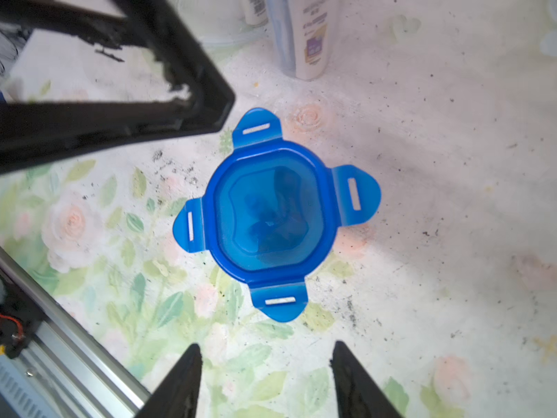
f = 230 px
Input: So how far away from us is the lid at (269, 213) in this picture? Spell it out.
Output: Fourteen centimetres.
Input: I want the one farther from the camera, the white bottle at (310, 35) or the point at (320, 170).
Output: The white bottle at (310, 35).
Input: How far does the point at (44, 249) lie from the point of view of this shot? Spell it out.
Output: Thirty-two centimetres.
